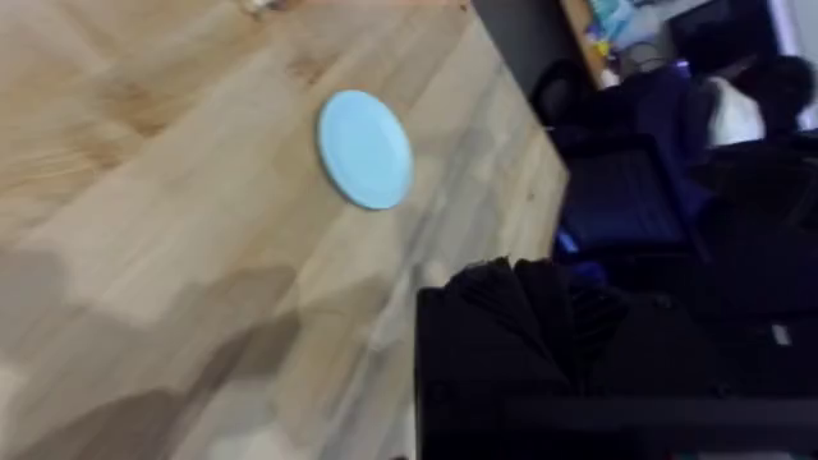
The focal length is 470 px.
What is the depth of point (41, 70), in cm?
26.1
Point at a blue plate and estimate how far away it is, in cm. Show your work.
Position in the image: (364, 146)
Edge pixels: (337, 93), (393, 206)
Size in the image = √((393 - 337)² + (206 - 93)²) = 126 px
Physical size ≈ 11.5 cm
Depth = focal length · physical size / size in the image = 470 · 11.5 / 126 = 42.9 cm
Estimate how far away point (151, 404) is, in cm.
26.4
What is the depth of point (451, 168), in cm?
54.6
